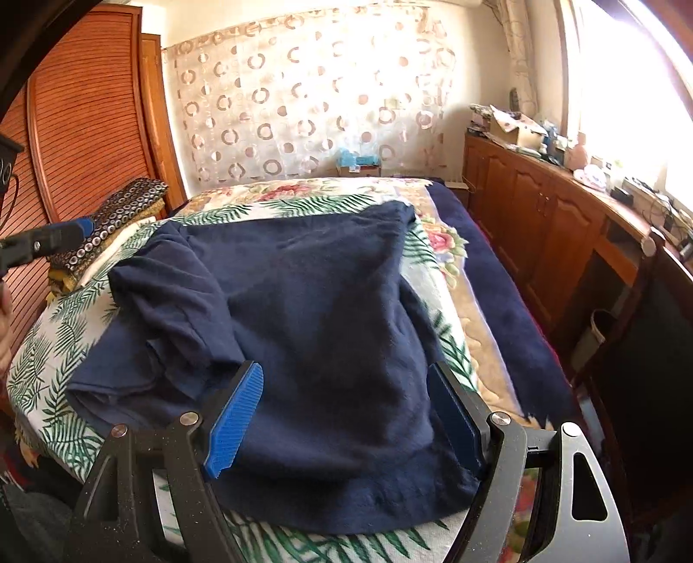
Q: Depth to point (569, 351), please. I need it in centimeters. Answer in a sentence.
A: It's about 98.7 cm away.
Q: For this image, determine the depth of point (387, 483). I need it in centimeters. Tell me briefly.
A: Maybe 11.1 cm.
Q: Is the separation between point (173, 185) and the camera under 400 cm? Answer yes or no.
A: yes
Q: Calculate the distance from point (455, 74) to point (211, 179). I need it in centimeters. Answer in a sentence.
A: I get 212.2 cm.
Q: Distance of point (547, 124) from the lens, in centimeters? Tell me briefly.
A: Roughly 107.5 cm from the viewpoint.
Q: what is distance of point (211, 179) to the camera
I need it in centimeters. Tell me briefly.
A: About 194.2 cm.
